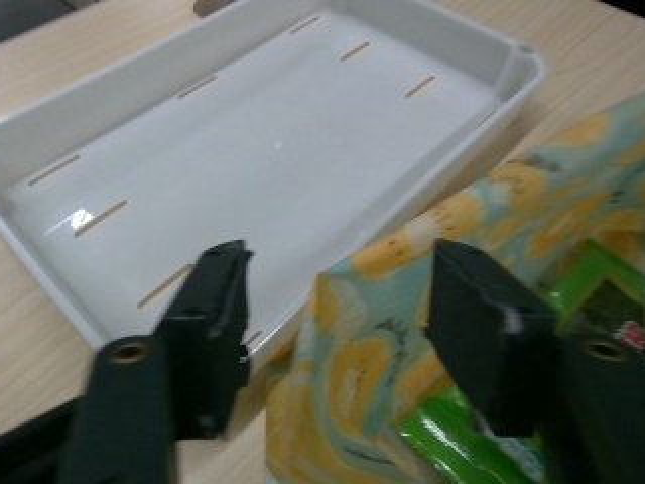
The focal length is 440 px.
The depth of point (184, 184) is 270 mm.
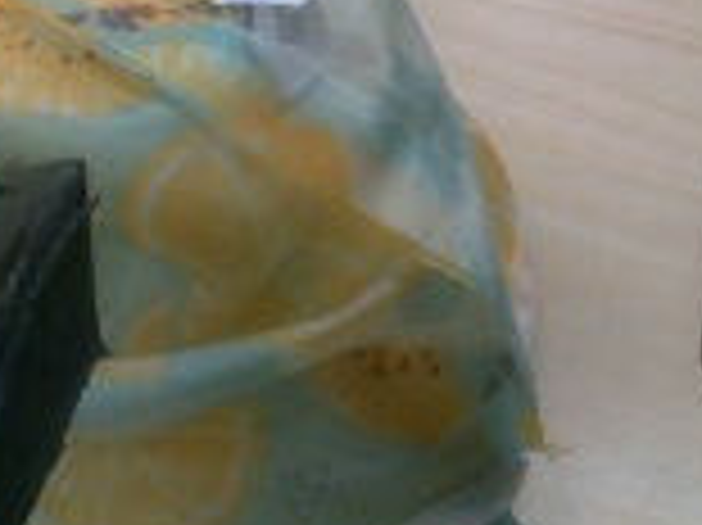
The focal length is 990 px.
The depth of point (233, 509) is 175 mm.
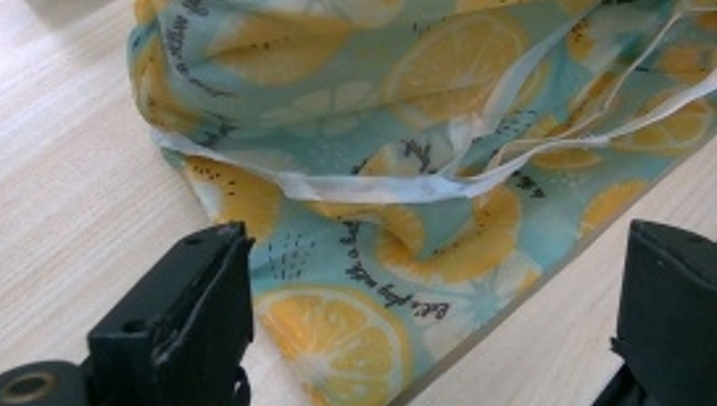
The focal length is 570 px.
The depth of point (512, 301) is 172 mm.
